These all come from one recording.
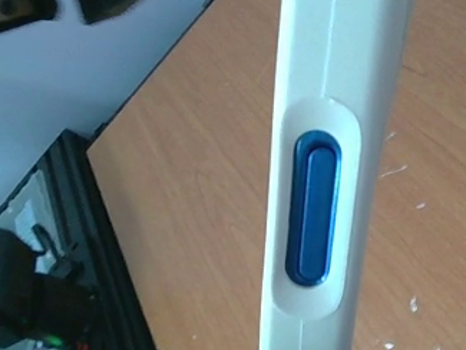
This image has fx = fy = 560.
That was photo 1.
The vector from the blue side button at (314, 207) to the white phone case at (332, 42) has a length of 18 millimeters.
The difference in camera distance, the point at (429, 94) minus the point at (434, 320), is 73 millimeters.
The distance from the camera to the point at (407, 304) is 355 millimeters.
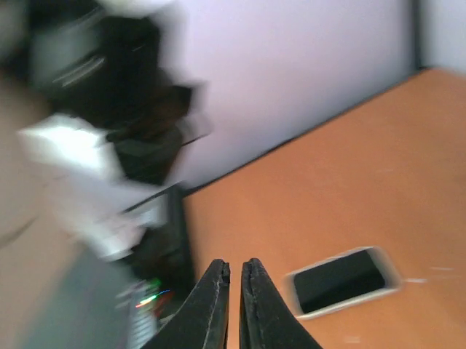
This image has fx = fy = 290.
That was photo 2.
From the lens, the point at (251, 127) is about 780 millimeters away.
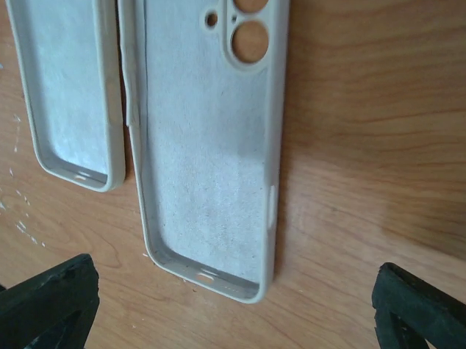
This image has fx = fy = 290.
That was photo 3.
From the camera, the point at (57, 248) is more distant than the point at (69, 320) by 164 millimeters.
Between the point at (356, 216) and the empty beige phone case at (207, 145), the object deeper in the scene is the empty beige phone case at (207, 145).
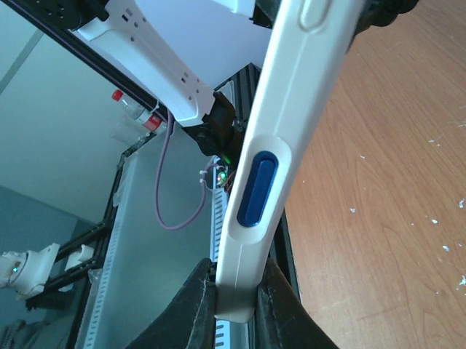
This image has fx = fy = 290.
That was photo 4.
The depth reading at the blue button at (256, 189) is 62 millimeters.
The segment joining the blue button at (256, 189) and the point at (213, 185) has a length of 536 millimeters.
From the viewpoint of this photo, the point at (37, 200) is 1378 millimeters away.
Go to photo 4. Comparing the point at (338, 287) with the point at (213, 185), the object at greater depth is the point at (213, 185).
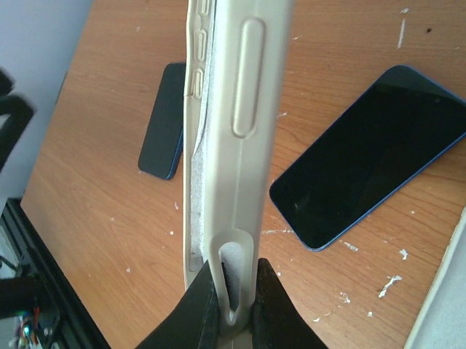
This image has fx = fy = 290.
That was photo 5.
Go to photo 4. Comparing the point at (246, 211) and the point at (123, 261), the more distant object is the point at (123, 261).
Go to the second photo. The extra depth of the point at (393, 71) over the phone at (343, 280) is 358 millimeters.
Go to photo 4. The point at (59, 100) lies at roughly 949 millimeters from the camera.
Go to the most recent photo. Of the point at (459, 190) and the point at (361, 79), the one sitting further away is the point at (361, 79).
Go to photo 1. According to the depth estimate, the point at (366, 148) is 59 millimeters from the camera.
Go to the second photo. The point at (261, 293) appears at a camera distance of 80 millimeters.
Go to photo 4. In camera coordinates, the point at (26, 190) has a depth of 1314 millimeters.
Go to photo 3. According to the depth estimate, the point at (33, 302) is 66 millimeters from the camera.
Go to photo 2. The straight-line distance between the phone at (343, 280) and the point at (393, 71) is 638 millimeters.
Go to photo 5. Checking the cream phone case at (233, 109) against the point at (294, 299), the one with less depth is the cream phone case at (233, 109).
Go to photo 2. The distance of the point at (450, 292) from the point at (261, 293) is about 419 millimeters.
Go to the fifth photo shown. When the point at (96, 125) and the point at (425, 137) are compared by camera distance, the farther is the point at (96, 125).
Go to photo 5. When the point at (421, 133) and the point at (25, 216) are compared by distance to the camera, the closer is the point at (421, 133).
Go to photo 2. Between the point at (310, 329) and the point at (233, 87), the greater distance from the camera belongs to the point at (233, 87).
